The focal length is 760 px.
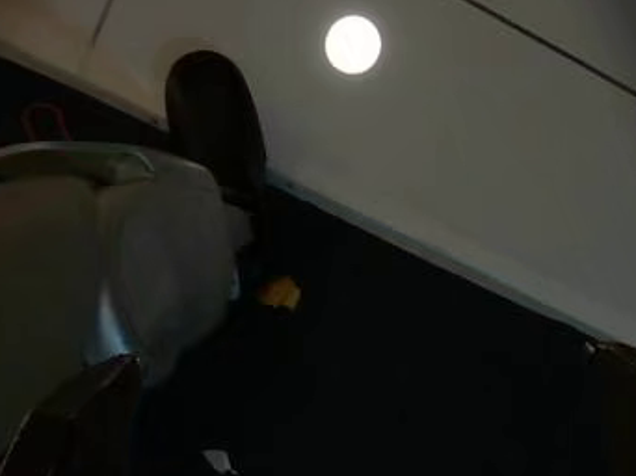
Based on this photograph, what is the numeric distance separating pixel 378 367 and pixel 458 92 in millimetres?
239

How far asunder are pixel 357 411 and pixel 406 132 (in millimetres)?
238

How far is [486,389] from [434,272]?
0.111 m

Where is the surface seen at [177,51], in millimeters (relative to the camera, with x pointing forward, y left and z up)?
(613, 113, 150)

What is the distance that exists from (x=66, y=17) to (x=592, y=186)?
0.454 metres

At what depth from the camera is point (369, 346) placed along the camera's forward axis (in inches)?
25.28

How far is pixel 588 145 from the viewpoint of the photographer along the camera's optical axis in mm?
650

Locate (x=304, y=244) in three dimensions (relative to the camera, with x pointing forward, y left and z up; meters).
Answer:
(0.633, 0.012, -0.006)

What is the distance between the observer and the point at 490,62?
63.7cm

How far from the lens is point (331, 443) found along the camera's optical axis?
2.102 feet

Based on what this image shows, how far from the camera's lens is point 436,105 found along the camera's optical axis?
636 mm

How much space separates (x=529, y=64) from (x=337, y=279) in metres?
0.239

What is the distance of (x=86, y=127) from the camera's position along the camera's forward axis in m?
0.612

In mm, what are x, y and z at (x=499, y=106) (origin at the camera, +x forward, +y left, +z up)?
(641, -150, 109)

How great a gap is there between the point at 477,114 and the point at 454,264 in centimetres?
12.7

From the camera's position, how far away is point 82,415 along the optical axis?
0.088 m

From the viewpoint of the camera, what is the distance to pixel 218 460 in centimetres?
62.9

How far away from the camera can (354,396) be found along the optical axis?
642 mm
